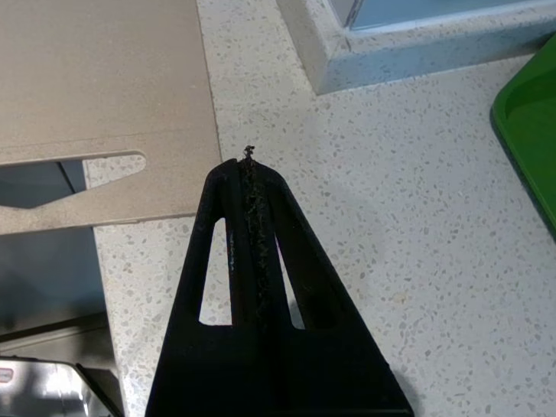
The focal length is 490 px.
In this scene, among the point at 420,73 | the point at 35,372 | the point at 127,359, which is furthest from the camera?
the point at 35,372

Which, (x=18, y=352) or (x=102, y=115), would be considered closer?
(x=102, y=115)

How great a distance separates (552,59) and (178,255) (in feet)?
0.964

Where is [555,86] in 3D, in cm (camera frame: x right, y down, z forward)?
(19.5, -8.8, 38.5)

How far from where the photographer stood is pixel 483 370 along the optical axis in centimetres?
30.3

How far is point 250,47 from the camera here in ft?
1.192

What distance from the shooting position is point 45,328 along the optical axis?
3.187 ft

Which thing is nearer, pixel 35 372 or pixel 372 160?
pixel 372 160

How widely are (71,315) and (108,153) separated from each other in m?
0.711

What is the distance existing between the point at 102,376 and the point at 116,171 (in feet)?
2.328

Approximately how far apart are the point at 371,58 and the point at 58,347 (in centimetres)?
90.6

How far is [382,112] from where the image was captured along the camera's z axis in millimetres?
360

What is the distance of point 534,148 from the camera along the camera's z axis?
36.8 centimetres

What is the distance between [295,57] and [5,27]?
0.214m

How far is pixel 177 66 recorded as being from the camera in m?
0.344

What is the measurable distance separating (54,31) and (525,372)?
0.374 m

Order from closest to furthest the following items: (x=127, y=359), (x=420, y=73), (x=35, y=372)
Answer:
(x=127, y=359), (x=420, y=73), (x=35, y=372)

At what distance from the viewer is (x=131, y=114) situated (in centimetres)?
32.2

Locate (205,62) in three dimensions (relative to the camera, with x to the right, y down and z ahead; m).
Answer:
(-0.052, -0.104, 0.349)

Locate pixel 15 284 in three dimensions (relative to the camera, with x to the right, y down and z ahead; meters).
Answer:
(-0.366, 0.107, 0.647)

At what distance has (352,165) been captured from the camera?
340mm

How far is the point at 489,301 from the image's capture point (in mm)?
321

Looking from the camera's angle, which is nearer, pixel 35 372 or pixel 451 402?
pixel 451 402
